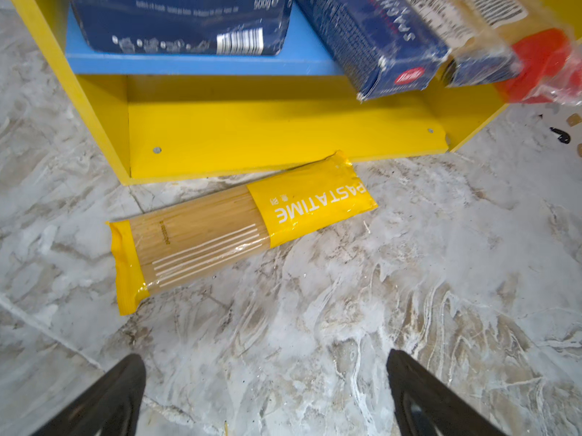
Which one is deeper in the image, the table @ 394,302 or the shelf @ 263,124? shelf
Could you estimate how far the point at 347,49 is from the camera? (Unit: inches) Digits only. 7.9
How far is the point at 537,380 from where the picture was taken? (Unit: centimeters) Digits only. 30.2
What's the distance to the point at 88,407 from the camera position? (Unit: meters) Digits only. 0.060
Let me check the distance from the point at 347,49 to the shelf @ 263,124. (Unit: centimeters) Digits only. 17.2
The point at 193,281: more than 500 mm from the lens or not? no
